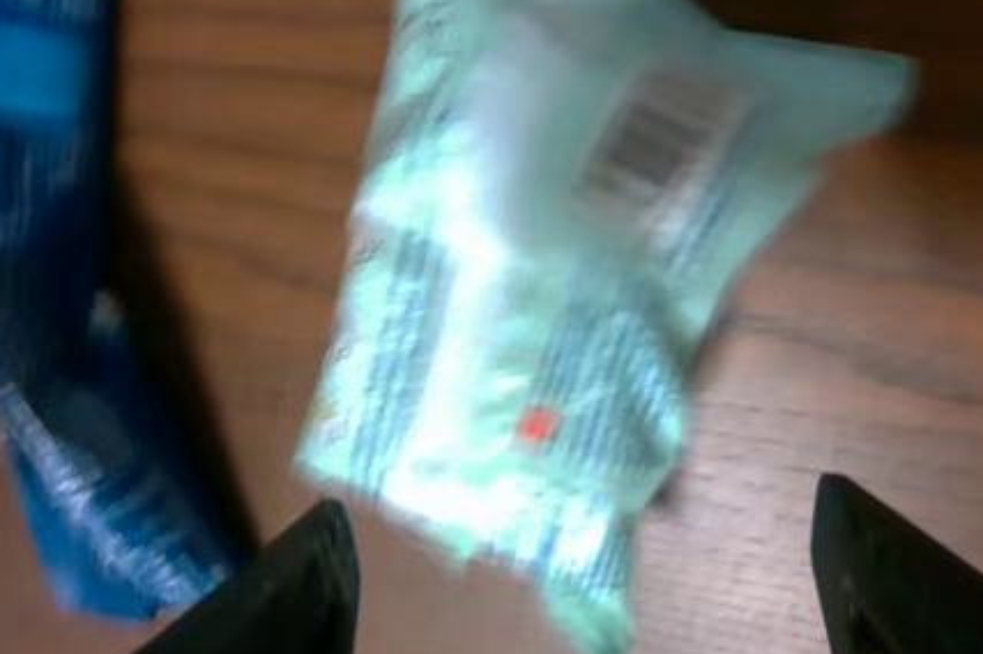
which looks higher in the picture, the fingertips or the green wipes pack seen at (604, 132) The green wipes pack seen at (604, 132).
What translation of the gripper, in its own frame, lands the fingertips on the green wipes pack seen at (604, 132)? Right 6 mm, up 46 mm, forward 34 mm.
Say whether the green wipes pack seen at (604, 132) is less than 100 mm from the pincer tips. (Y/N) Y.
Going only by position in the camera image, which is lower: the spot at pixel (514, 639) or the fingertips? The spot at pixel (514, 639).
